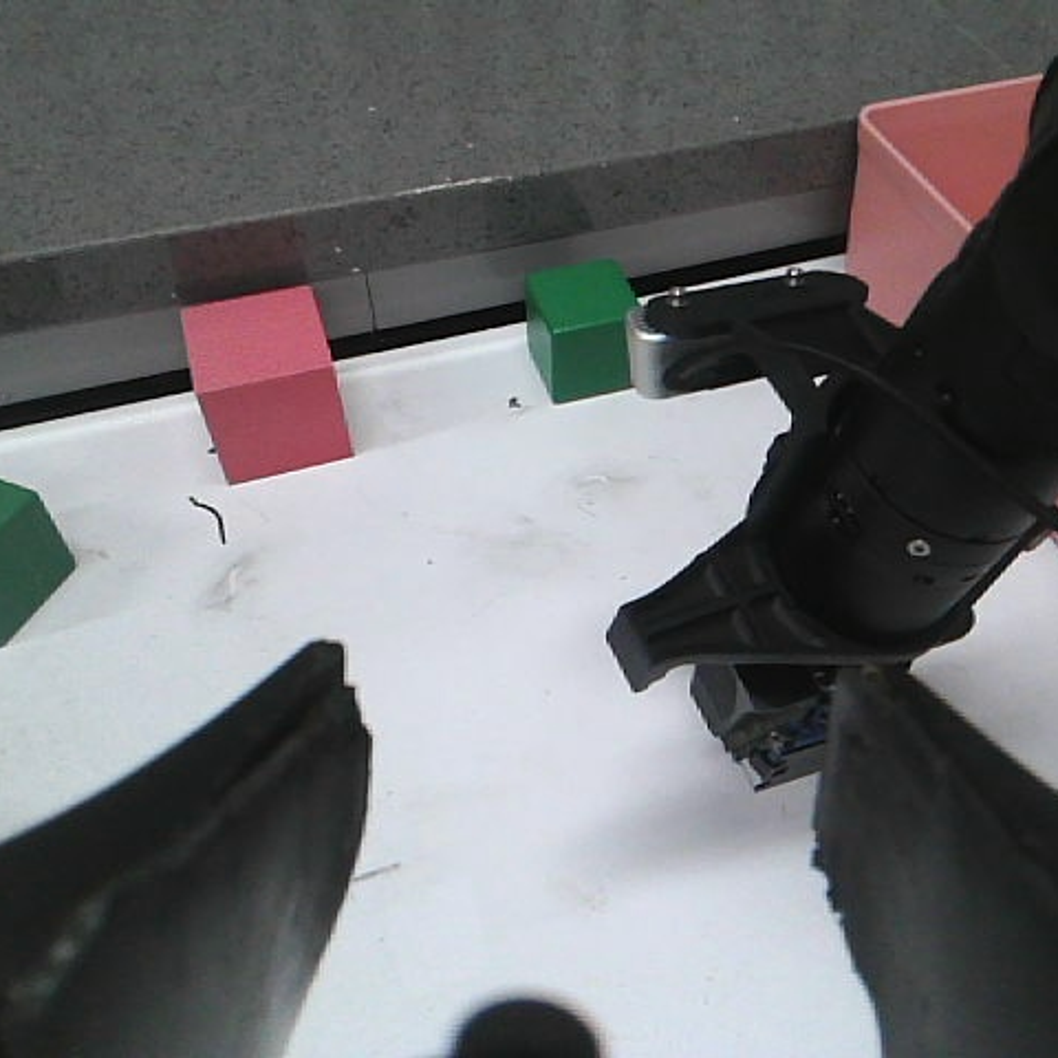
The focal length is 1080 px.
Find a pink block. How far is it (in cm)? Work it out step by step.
Pixel: (256, 351)
Endpoints: (246, 299), (285, 470)
Apparent span = √((285 - 246)² + (470 - 299)²) = 175 px
True span ≈ 8.1 cm
Depth = focal length × true span / apparent span = 1080 × 8.1 / 175 = 50.0 cm
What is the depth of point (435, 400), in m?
0.552
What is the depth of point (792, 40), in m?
0.623
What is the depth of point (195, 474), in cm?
51.3
